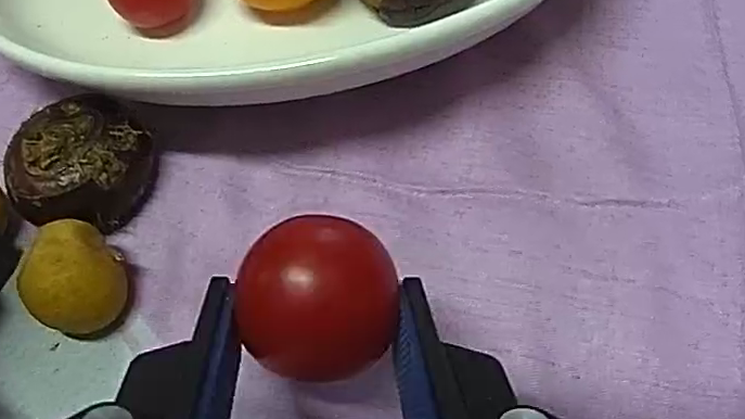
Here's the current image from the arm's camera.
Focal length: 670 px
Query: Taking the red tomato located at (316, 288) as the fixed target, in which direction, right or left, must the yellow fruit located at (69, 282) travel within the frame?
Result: right
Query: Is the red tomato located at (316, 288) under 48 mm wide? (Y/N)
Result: Y.
